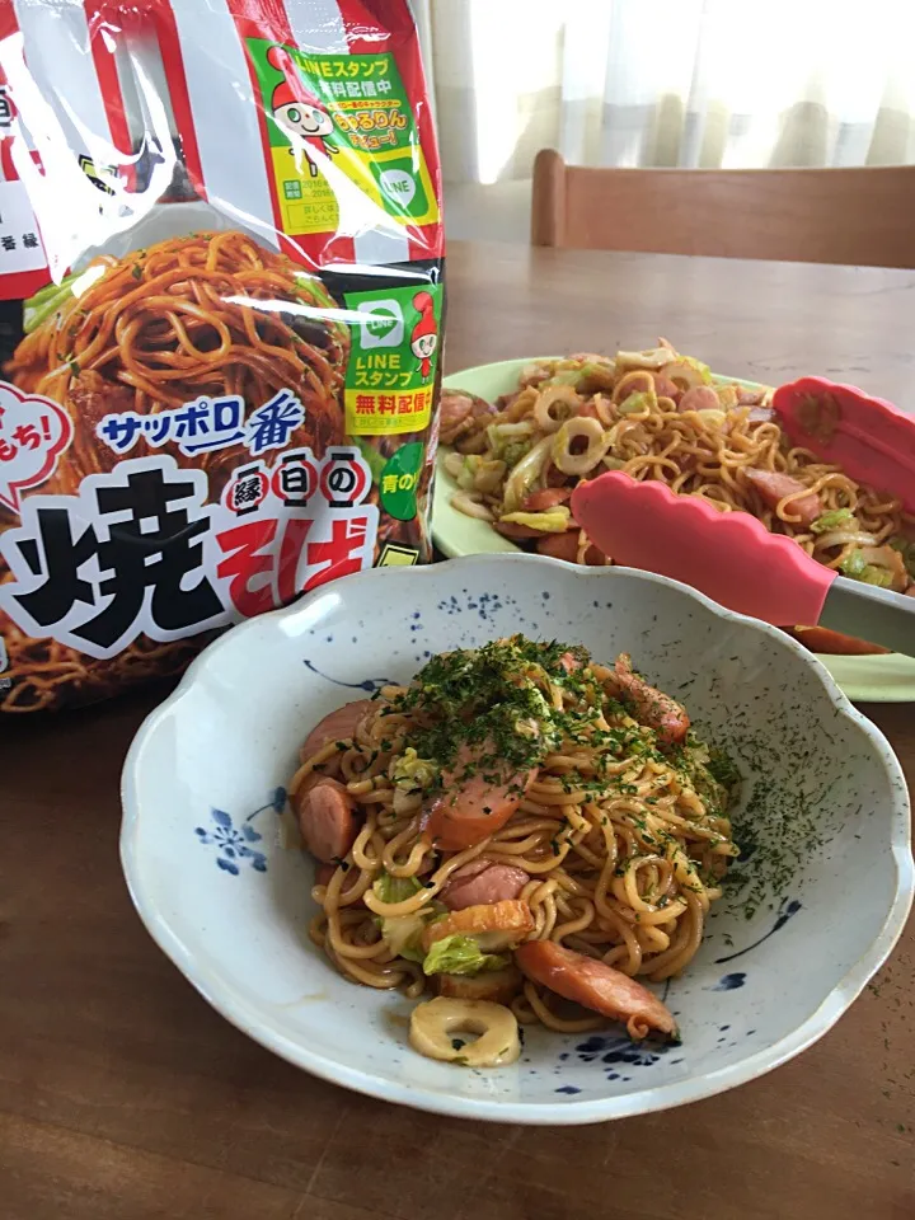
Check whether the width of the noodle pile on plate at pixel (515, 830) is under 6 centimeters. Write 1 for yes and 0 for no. 0
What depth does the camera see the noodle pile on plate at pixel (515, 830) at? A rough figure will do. Around 40 centimeters.
